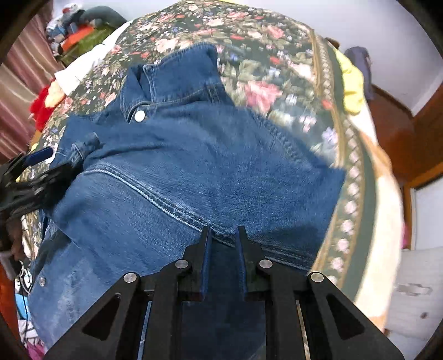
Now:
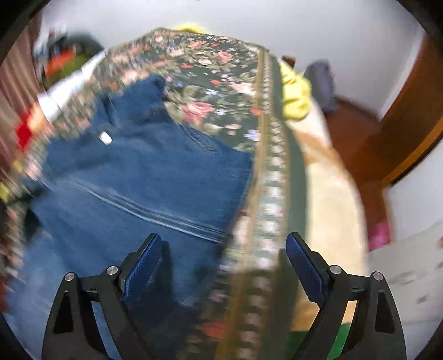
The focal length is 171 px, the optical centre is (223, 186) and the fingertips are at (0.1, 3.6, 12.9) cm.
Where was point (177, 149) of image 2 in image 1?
[246, 142]
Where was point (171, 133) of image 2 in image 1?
[237, 119]
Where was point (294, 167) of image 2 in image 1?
[367, 180]
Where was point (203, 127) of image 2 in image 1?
[271, 115]
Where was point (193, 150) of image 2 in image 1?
[272, 149]
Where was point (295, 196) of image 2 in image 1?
[366, 213]
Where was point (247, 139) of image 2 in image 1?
[325, 139]
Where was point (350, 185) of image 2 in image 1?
[399, 198]
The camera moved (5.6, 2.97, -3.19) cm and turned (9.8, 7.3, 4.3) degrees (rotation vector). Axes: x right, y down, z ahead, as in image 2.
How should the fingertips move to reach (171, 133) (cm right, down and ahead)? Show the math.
In image 1: (237, 119)
Lens distortion: too large to triangulate
Depth ≈ 20.8 cm
Right of the camera ≈ -6.7 cm
Down from the camera ≈ -6.9 cm
From the fingertips = (right, down, depth) - fingertips = (-6.7, -6.9, 20.8) - (0.1, 3.6, 12.9) = (-6.8, -10.5, 7.9) cm
Is that point where the fingertips would close? no
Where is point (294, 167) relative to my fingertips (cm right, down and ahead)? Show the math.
In image 1: (367, 180)
Lens distortion: too large to triangulate
Depth ≈ 18.9 cm
Right of the camera ≈ 8.4 cm
Down from the camera ≈ -2.2 cm
From the fingertips = (right, down, depth) - fingertips = (8.4, -2.2, 18.9) - (0.1, 3.6, 12.9) = (8.3, -5.8, 6.0) cm
Is that point where the fingertips would close? no
